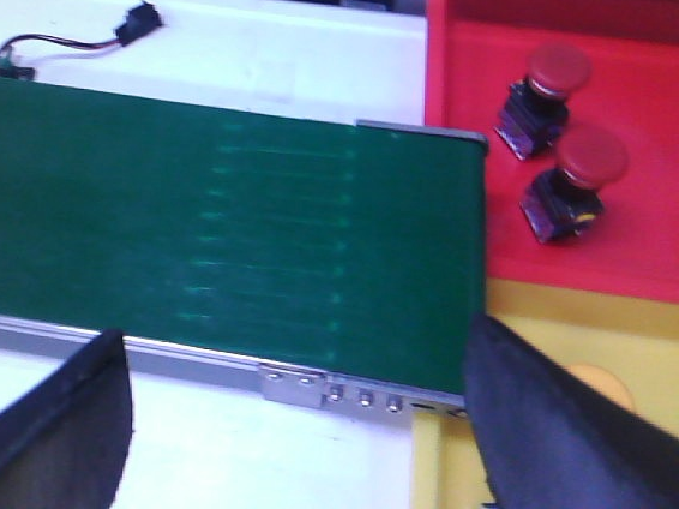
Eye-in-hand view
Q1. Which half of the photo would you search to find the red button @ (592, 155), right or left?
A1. right

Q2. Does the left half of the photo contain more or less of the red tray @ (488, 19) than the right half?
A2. less

